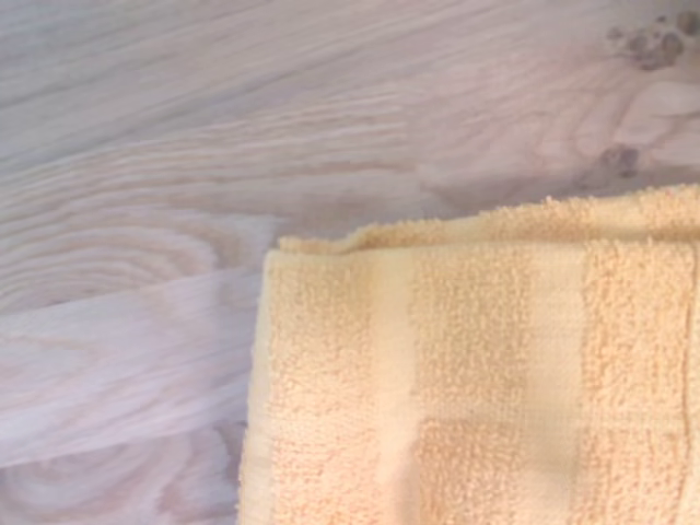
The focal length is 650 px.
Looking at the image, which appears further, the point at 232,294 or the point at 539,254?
the point at 232,294

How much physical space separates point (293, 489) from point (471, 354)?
6.2 centimetres

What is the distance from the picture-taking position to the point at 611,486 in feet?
0.58

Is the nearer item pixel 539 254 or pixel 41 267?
pixel 539 254

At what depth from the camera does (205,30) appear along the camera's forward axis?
23.8 cm

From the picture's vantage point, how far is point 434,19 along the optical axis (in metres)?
0.23

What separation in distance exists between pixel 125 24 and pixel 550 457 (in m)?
0.21

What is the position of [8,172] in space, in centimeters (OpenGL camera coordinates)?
(-12.8, 3.4, -24.0)

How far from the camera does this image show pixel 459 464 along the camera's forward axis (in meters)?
0.18

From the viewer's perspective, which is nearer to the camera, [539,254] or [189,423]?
[539,254]

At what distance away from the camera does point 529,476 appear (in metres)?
0.18

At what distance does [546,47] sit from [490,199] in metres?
0.06

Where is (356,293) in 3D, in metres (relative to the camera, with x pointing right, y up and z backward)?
(-0.001, -0.008, -0.187)

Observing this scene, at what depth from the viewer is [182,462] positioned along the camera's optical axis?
0.726 feet

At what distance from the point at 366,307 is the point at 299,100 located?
0.09 meters

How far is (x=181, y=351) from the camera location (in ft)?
0.74

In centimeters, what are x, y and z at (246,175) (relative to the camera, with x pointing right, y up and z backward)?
(-3.9, 3.2, -22.9)

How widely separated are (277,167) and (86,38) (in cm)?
8.8

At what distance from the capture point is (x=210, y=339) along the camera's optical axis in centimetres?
22.4

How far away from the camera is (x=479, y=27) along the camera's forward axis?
0.23 meters

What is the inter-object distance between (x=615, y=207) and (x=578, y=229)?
0.042ft
